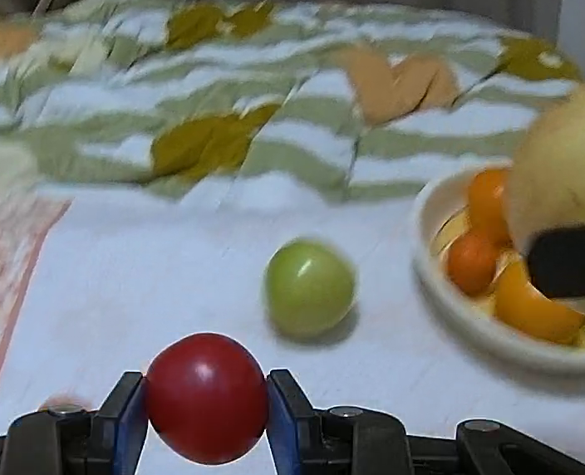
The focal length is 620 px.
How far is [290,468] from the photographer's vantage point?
0.370 ft

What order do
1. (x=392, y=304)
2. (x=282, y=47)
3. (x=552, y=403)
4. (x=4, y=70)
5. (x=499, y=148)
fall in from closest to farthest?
1. (x=552, y=403)
2. (x=392, y=304)
3. (x=499, y=148)
4. (x=4, y=70)
5. (x=282, y=47)

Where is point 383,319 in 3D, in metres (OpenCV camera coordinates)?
(0.057, 0.050, 0.382)

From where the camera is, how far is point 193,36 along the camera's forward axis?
1168 mm

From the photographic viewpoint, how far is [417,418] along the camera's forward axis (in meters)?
0.325

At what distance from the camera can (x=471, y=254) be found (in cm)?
37.9

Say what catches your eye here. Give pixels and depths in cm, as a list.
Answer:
- white cloth (141, 283): 39.8 cm
- green fruit (309, 287): 34.6 cm
- small red fruit (205, 397): 13.4 cm

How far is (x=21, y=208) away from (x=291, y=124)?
0.439m

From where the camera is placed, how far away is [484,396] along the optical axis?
337mm

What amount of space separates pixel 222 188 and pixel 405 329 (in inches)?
16.36

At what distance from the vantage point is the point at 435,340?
370mm

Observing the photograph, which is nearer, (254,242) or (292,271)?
(292,271)

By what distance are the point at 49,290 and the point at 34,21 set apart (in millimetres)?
1058

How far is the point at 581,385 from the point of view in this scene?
1.118 ft

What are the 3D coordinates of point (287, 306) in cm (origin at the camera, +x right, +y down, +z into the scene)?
(-0.3, 3.9, 34.7)

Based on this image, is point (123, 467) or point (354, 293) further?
point (354, 293)

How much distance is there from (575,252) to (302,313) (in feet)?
0.711

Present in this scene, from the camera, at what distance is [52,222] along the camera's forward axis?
0.457 m
